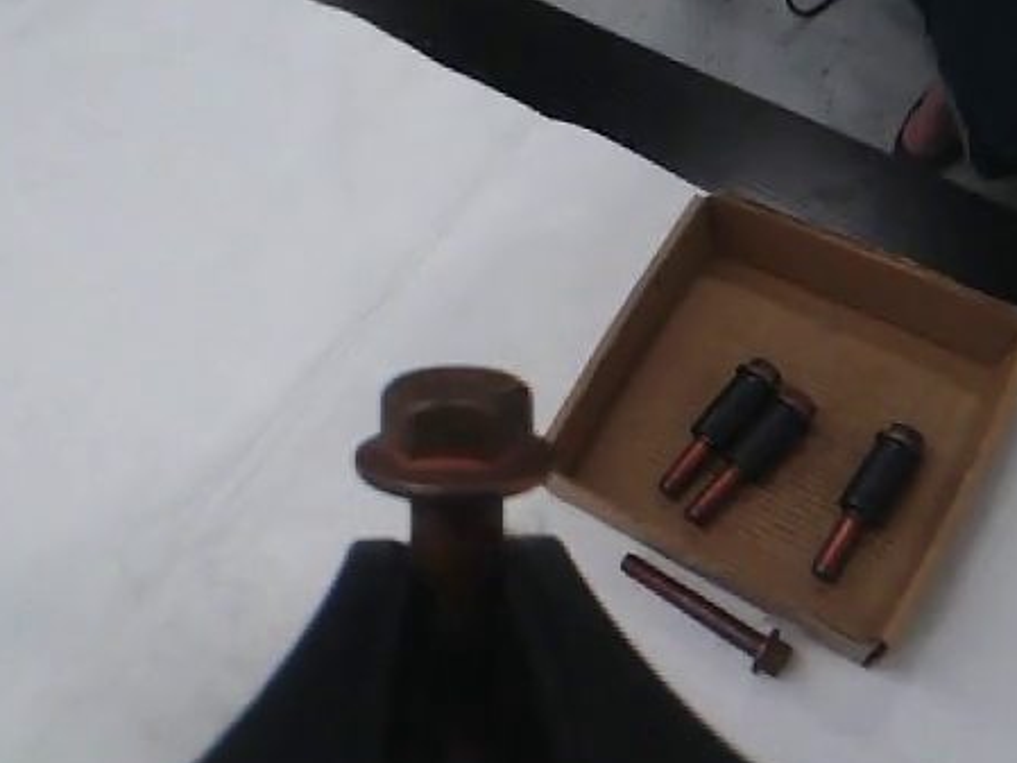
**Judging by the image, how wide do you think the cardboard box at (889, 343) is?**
154 mm

